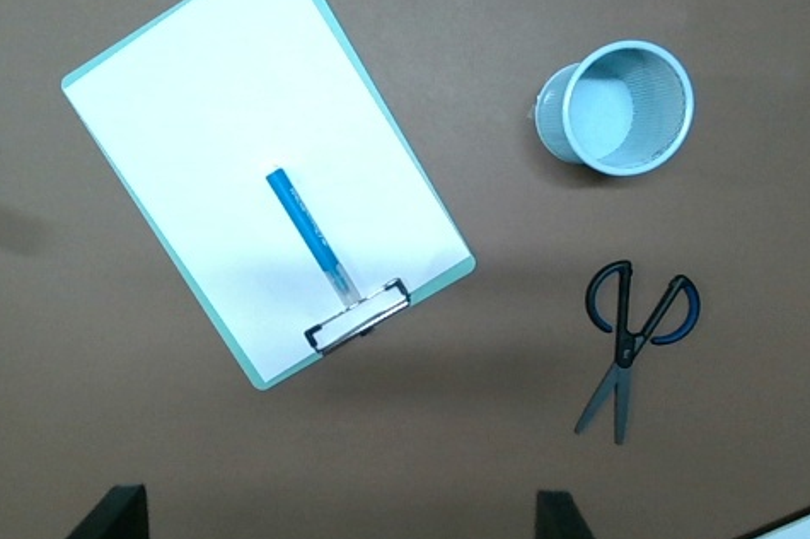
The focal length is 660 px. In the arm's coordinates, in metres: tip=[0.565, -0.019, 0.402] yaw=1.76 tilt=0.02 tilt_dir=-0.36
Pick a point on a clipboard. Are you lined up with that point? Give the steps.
Clipboard: pixel (244, 84)
Spot straight below the gripper: (379, 274)
Offset right in the picture ≈ -0.108 m
Offset up in the picture ≈ 0.158 m
Picture right, in the arm's axes = (cos(yaw), sin(yaw)) = (cos(1.76), sin(1.76)) = (-0.188, 0.982)
Picture up, in the arm's axes = (-sin(yaw), cos(yaw)) = (-0.982, -0.188)
Move = offset right × picture right + offset up × picture up = -0.108 × (-0.188, 0.982) + 0.158 × (-0.982, -0.188) = (-0.135, -0.136) m
Target = tip + move = (0.565, -0.019) + (-0.135, -0.136) = (0.430, -0.155) m
Length of the move = √((-0.135)² + (-0.136)²) = 0.192 m
Lined up (within 0.02 m)? 0.192 ≥ 0.02, so no
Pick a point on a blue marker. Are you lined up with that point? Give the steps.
Blue marker: pixel (294, 205)
Spot straight below the gripper: (379, 274)
Offset right in the picture ≈ -0.069 m
Offset up in the picture ≈ 0.060 m
Picture right, in the arm's axes = (cos(yaw), sin(yaw)) = (cos(1.76), sin(1.76)) = (-0.188, 0.982)
Picture up, in the arm's axes = (-sin(yaw), cos(yaw)) = (-0.982, -0.188)
Move = offset right × picture right + offset up × picture up = -0.069 × (-0.188, 0.982) + 0.060 × (-0.982, -0.188) = (-0.046, -0.079) m
Target = tip + move = (0.565, -0.019) + (-0.046, -0.079) = (0.519, -0.098) m
Length of the move = √((-0.046)² + (-0.079)²) = 0.091 m
Lined up (within 0.02 m)? 0.091 ≥ 0.02, so no
